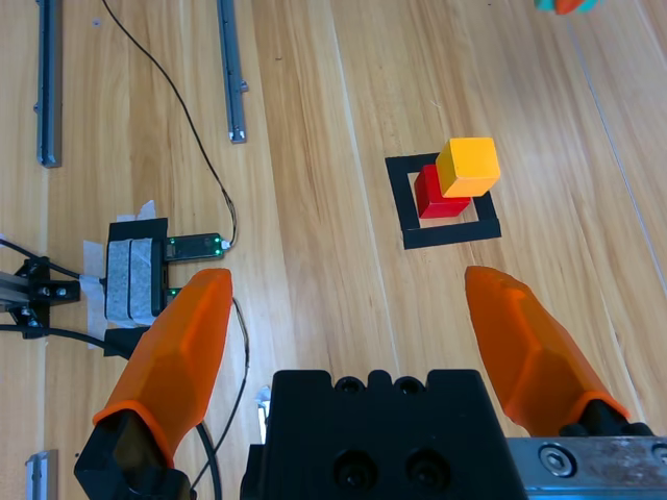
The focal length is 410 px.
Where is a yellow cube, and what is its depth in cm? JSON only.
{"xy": [469, 167], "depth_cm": 34.3}
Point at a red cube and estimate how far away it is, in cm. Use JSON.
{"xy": [431, 205], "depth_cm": 38.6}
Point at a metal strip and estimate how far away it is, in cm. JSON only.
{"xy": [49, 99], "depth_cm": 41.8}
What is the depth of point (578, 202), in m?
0.430
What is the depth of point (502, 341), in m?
0.116
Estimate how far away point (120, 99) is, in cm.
43.3
